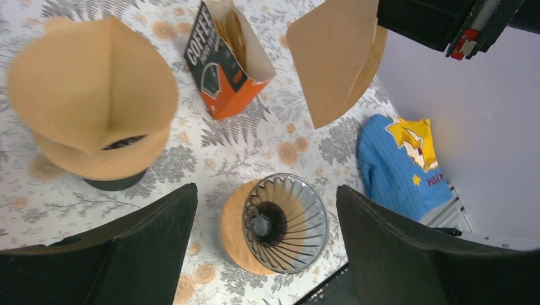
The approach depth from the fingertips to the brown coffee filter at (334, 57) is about 156 mm.
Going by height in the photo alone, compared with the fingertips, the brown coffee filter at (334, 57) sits higher.
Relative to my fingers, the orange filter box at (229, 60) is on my left.
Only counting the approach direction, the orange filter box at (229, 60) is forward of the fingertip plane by 264 mm.
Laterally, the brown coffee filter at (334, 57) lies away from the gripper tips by 62 mm to the right.
